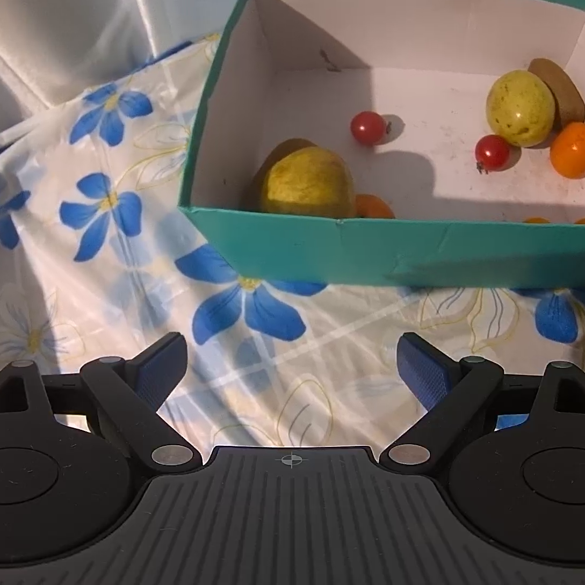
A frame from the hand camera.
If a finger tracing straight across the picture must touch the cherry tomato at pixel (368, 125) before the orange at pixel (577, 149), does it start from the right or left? Left.
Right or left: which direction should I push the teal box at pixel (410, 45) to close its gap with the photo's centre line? Left.
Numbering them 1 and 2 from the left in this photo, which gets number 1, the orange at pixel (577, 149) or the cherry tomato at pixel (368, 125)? The cherry tomato.
